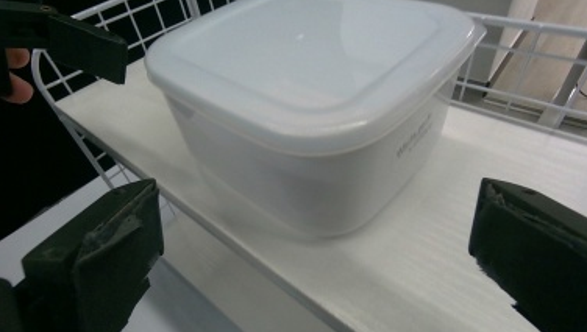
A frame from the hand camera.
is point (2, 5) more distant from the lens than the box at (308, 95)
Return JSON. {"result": true}
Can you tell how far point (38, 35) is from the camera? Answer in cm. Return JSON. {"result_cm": 16.7}
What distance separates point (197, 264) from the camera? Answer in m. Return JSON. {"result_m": 0.361}
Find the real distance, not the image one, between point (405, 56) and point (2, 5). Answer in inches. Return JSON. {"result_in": 7.2}
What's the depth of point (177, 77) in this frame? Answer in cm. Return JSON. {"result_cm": 14.1}
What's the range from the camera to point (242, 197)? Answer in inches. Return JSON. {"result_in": 6.6}
